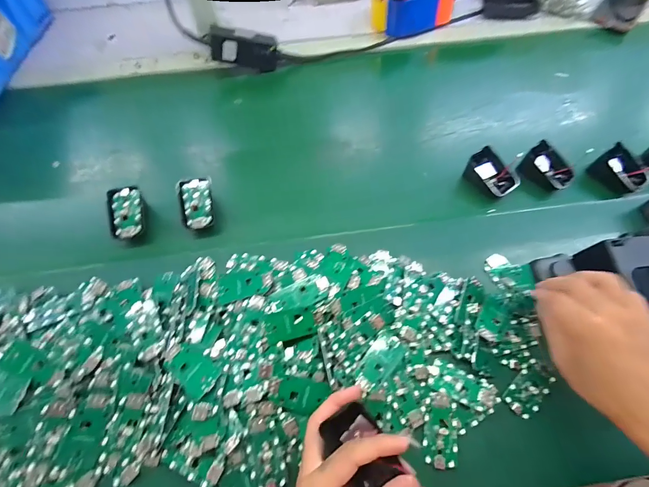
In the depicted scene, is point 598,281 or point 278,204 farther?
point 278,204

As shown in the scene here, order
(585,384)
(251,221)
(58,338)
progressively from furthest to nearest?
1. (251,221)
2. (58,338)
3. (585,384)

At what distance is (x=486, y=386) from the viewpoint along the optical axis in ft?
1.088

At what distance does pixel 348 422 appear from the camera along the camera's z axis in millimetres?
260

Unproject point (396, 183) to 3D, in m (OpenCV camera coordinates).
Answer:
(0.174, -0.145, 0.774)

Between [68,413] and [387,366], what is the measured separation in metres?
0.310

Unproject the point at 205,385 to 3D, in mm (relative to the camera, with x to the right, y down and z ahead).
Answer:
(-115, 138, 308)

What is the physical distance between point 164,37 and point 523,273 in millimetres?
797

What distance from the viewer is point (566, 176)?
1.478 feet

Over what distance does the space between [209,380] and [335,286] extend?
15.7 cm

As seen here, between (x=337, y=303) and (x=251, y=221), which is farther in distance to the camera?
(x=251, y=221)

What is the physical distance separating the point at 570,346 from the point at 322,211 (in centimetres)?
55.0

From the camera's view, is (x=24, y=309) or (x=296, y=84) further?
(x=296, y=84)

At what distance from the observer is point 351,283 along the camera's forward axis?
0.370 m

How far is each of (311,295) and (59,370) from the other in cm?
25.9

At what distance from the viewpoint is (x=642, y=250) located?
0.339 metres

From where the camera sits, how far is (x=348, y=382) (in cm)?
32.4

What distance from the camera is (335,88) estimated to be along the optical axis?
2.423 feet

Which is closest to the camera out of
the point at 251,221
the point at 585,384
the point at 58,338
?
the point at 585,384

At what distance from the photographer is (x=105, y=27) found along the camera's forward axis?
72.5 cm

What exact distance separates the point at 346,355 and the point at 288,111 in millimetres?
584

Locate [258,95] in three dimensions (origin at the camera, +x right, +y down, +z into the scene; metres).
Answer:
(-0.140, -0.311, 0.674)

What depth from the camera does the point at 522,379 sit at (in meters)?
0.335
